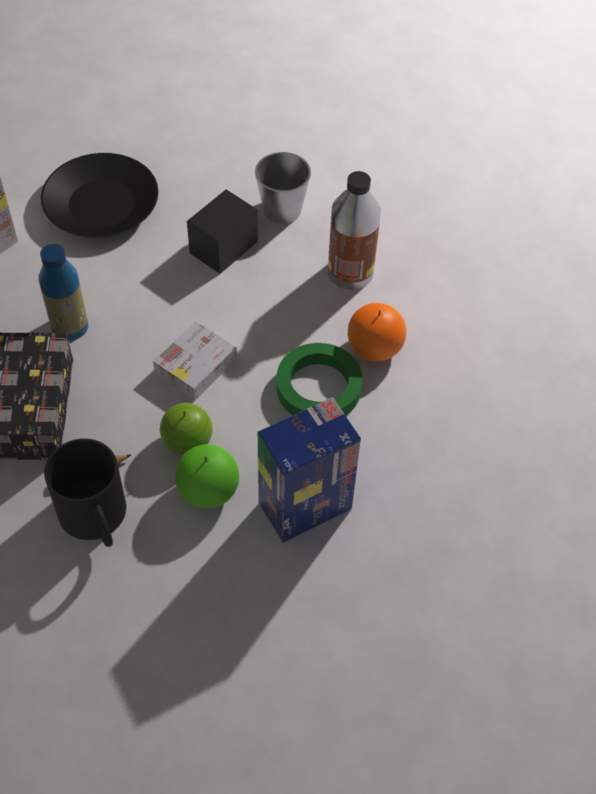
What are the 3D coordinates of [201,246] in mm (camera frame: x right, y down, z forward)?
(-134, -208, 1554)

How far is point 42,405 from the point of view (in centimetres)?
136.7

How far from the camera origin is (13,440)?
135.6cm

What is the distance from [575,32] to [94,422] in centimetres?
107.2

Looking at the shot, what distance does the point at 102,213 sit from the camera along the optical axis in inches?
63.92

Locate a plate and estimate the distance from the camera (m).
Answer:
[99,195], 1.644 m

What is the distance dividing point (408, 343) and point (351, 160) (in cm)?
35.3

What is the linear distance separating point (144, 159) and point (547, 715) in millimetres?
988

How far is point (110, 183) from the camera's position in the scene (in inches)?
65.26

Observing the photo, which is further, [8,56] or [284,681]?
[8,56]

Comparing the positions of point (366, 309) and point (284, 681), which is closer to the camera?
point (284, 681)

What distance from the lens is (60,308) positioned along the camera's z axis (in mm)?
1440

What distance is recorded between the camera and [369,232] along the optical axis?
57.83 inches

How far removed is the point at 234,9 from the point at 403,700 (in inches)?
47.81

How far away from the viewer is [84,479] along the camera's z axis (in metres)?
1.371

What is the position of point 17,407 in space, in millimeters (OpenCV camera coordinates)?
(-342, 13, 1365)

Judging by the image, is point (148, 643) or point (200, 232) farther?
point (200, 232)

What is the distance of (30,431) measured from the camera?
1.346m
